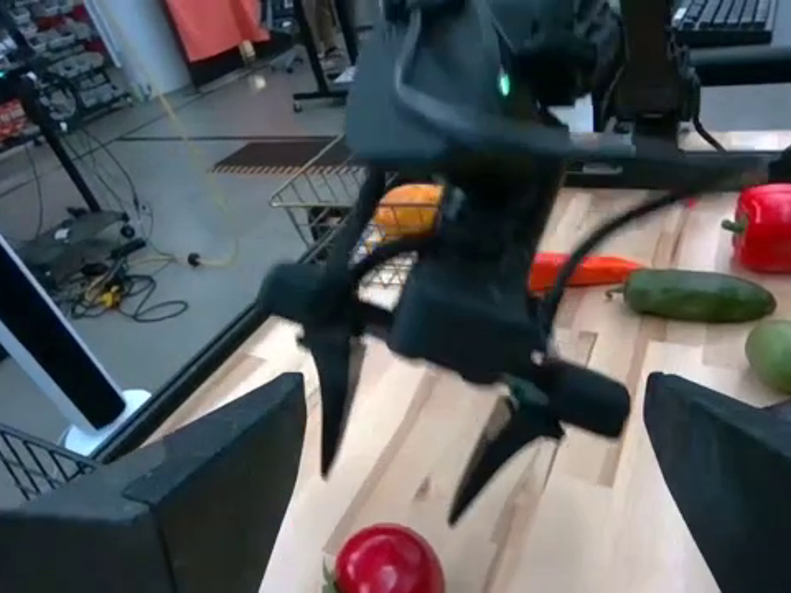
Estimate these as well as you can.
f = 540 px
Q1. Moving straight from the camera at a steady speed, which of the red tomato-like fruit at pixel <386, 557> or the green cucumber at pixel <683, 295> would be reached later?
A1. the green cucumber

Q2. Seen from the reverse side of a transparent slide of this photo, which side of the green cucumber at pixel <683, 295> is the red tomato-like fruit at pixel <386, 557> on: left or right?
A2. right

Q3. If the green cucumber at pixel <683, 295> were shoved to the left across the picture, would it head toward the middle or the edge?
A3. the middle

